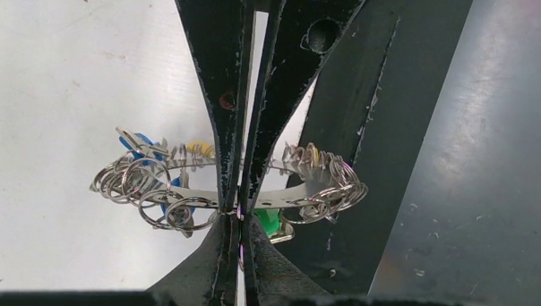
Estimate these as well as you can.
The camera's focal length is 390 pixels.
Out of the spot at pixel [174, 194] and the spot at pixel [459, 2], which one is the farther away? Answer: spot at pixel [459, 2]
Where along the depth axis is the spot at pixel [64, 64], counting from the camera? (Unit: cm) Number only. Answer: 36.6
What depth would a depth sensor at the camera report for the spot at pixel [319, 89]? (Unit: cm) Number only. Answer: 40.0
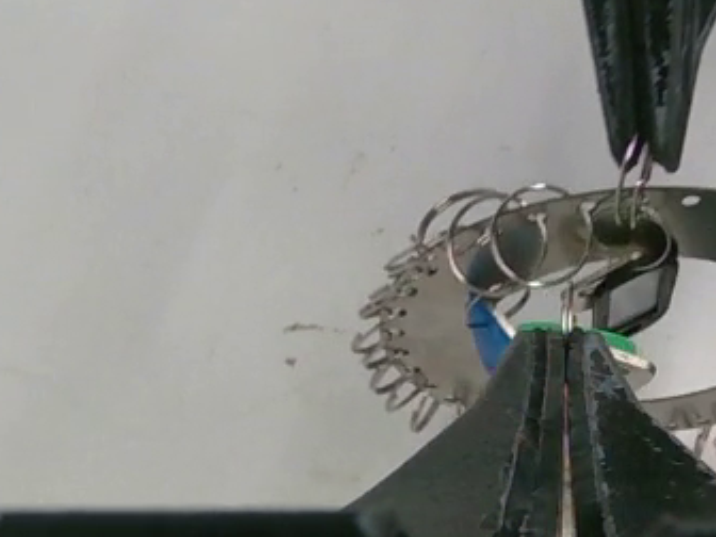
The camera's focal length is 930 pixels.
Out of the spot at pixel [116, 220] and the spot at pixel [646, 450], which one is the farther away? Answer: spot at pixel [116, 220]
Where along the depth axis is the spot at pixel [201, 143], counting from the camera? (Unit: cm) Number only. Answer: 47.4
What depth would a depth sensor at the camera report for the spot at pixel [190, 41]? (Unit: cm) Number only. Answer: 50.1
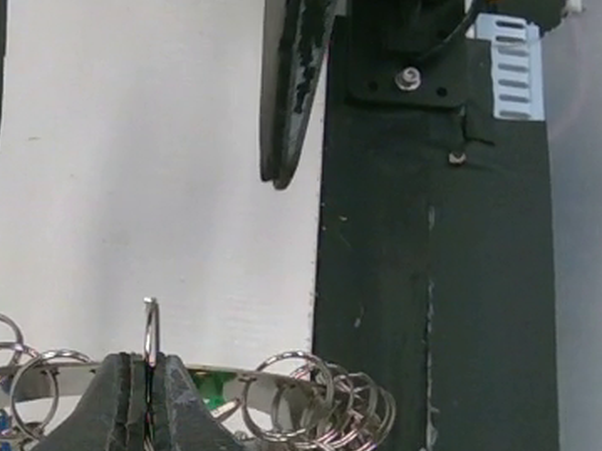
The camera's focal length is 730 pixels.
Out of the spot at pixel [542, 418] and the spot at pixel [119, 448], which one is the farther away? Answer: spot at pixel [542, 418]
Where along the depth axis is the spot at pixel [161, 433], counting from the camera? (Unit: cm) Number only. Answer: 9.9
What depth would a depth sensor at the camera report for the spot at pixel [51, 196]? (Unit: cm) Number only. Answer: 39.5
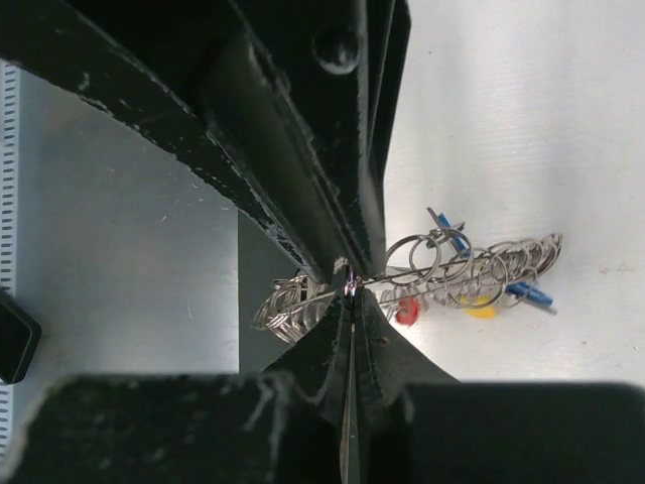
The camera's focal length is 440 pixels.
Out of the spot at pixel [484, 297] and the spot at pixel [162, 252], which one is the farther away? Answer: spot at pixel [162, 252]
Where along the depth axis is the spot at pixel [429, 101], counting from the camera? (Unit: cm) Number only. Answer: 36.5
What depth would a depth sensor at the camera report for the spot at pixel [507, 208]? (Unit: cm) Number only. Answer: 33.3
